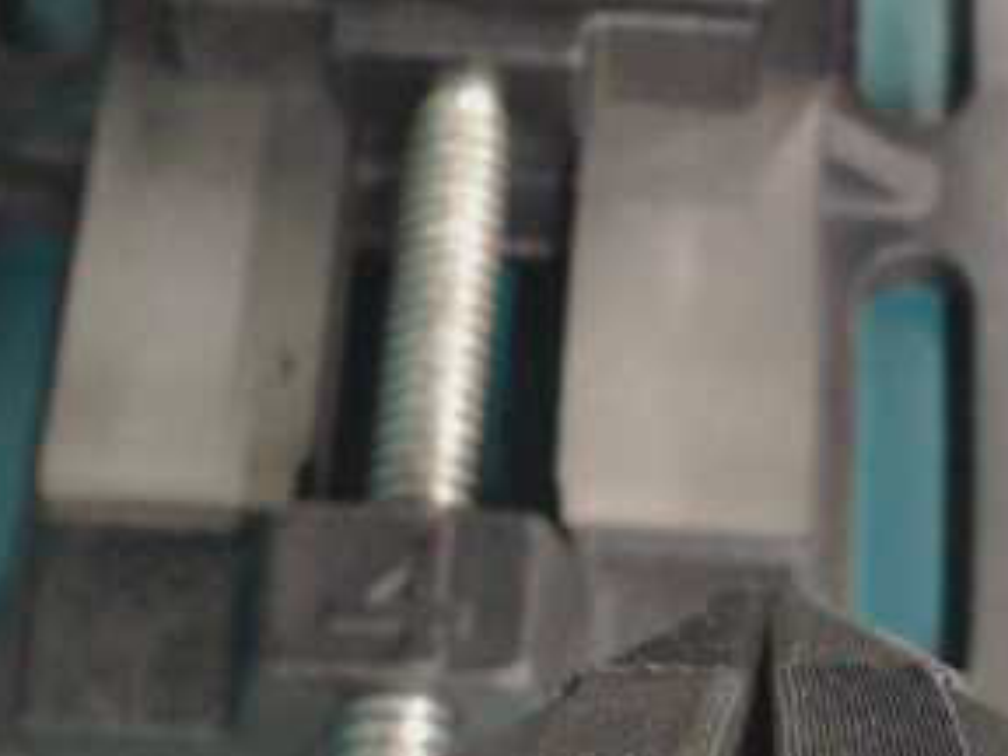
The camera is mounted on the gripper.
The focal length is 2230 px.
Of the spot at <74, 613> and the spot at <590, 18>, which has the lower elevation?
It's the spot at <74, 613>.
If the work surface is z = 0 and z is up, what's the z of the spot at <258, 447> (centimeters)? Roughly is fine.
It's 3 cm up.
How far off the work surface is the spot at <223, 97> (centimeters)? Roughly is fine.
Its height is 3 cm.
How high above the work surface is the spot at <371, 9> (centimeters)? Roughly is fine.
Its height is 4 cm.
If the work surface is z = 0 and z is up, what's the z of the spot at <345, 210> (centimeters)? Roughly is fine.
Its height is 2 cm.
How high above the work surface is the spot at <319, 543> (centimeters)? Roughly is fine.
It's 5 cm up.
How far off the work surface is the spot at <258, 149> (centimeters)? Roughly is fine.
It's 3 cm up.
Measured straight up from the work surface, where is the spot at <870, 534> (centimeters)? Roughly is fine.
It's 0 cm up.
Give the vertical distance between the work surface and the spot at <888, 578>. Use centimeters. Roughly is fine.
It's 0 cm up.
